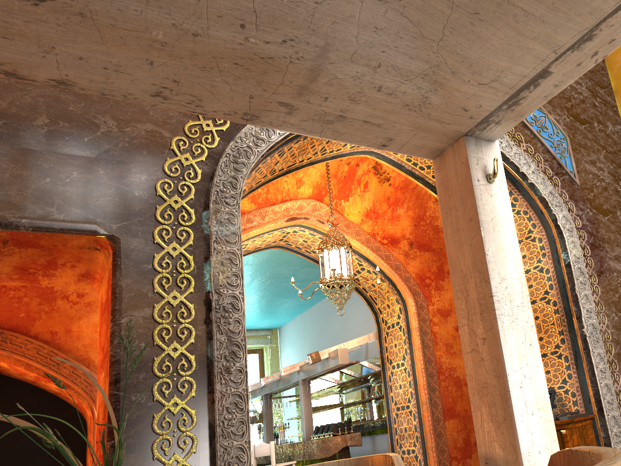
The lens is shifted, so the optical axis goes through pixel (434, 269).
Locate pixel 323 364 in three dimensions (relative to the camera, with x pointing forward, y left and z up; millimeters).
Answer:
(8822, 1877, -1620)

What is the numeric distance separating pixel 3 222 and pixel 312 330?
10.2 meters

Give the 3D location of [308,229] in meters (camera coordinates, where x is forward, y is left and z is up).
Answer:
(7.95, 1.95, 0.63)

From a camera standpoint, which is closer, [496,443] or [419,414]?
[496,443]

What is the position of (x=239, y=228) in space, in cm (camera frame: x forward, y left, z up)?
(372, 141, 30)

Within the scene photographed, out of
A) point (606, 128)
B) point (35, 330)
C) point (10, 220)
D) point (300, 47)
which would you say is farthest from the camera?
point (606, 128)

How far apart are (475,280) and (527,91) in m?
0.79

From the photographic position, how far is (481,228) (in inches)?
86.7

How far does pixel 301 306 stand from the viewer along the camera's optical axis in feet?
42.2

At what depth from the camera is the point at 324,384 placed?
39.9 ft

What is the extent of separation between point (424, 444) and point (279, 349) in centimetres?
821

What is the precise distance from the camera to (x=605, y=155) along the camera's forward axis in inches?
282

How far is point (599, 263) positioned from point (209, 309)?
4.50m

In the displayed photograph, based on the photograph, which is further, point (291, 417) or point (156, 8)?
point (291, 417)

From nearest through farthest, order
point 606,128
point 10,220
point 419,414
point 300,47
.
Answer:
point 300,47
point 10,220
point 606,128
point 419,414

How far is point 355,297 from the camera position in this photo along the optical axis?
11221 mm

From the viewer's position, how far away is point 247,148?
3.95 meters

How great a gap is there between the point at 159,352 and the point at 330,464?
5.55ft

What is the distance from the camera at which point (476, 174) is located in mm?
2284

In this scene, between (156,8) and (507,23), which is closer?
(156,8)

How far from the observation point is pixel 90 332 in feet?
19.1

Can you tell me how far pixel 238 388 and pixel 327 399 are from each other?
9009 mm

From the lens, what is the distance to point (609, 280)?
6298mm
